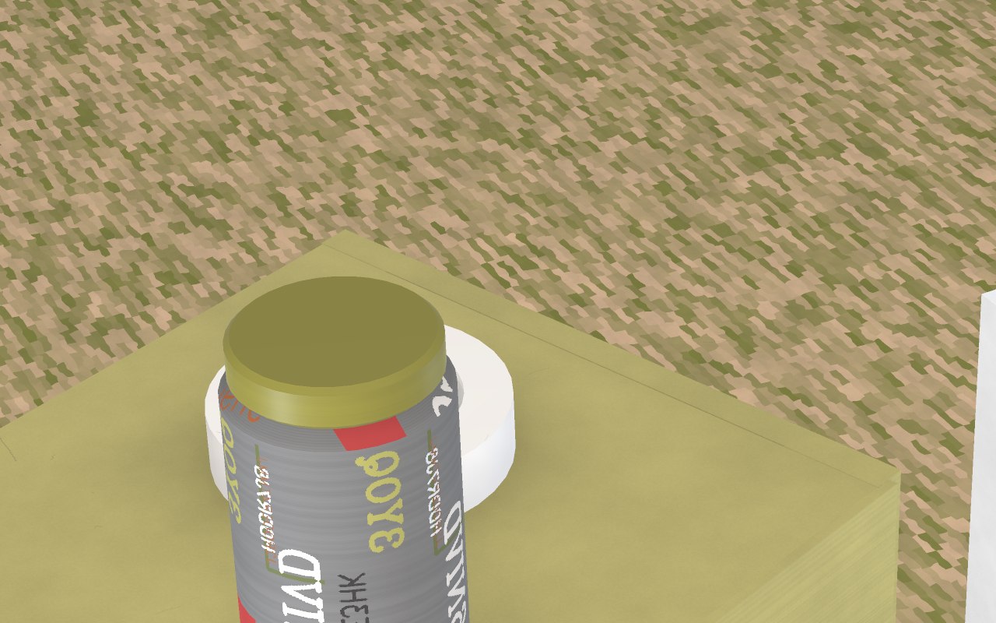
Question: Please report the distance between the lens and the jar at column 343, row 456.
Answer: 0.96m

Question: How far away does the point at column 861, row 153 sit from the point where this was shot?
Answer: 4.32m

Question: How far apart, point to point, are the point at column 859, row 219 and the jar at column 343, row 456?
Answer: 3.25m

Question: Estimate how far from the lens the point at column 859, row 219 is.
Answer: 4.17m

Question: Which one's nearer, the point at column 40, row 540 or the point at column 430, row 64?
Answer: the point at column 40, row 540

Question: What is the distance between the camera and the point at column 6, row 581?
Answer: 1.11m

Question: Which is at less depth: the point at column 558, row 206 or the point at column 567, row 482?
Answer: the point at column 567, row 482

